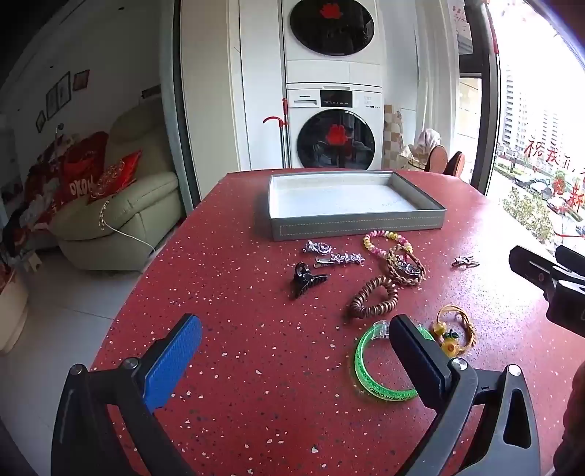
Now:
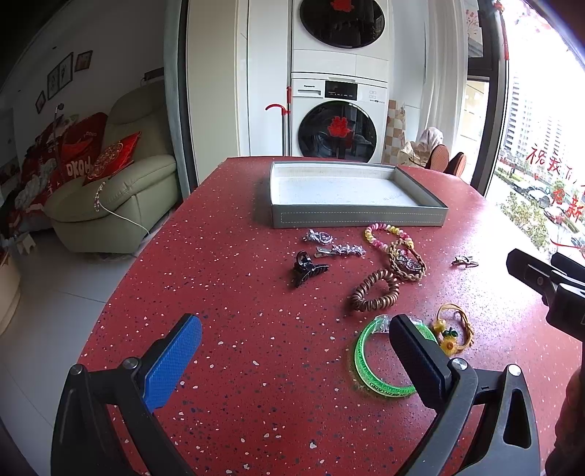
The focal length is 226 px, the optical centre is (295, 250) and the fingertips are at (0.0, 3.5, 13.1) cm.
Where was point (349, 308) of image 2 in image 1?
[348, 316]
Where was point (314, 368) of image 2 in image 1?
[315, 376]
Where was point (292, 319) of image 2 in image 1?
[292, 329]
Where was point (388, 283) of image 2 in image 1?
[386, 290]
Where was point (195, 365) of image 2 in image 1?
[201, 376]
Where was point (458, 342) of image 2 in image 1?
[460, 343]
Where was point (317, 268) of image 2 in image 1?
[316, 278]
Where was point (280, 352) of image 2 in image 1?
[281, 361]
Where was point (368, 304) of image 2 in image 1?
[366, 311]
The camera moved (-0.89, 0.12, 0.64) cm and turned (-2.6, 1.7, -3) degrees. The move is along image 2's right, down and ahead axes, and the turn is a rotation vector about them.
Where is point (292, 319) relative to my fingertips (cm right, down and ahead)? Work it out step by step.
Same point in image 1: (292, 329)
Lens distortion: small
Corrected for the turn = (292, 329) rotated by (2.6, -1.7, 3) degrees = (282, 317)
Parallax in x = 282 - 292 = -10 px
Pixels from centre = 282 - 295 = -13 px
Depth = (focal length * move right - pixels from centre * move ahead) / parallax = (226 * (-0.89) - (-13) * 0.64) / (-10) = (-201.14 - (-8.32)) / (-10) = -192.82 / (-10) = 19.3 cm
Right of the camera: about -0.3 cm
Down from the camera: about 6.1 cm
Offset = (right, down, depth) - fingertips = (-0.3, 6.1, 19.3) - (0.0, 3.5, 13.1) = (-0.3, 2.6, 6.2) cm
If I closed now, would that point be between the fingertips? no
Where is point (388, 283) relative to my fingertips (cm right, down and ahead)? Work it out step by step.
Same point in image 1: (386, 290)
Lens distortion: small
Corrected for the turn = (386, 290) rotated by (2.6, -1.7, 3) degrees = (376, 284)
Parallax in x = 376 - 388 = -12 px
Pixels from centre = 376 - 295 = 81 px
Depth = (focal length * move right - pixels from centre * move ahead) / parallax = (226 * (-0.89) - 81 * 0.64) / (-12) = (-201.14 - 51.84) / (-12) = -252.98 / (-12) = 21.1 cm
Right of the camera: about 9.3 cm
Down from the camera: about 3.3 cm
Offset = (right, down, depth) - fingertips = (9.3, 3.3, 21.1) - (0.0, 3.5, 13.1) = (9.3, -0.2, 8.0) cm
If I closed now, would that point be between the fingertips? no
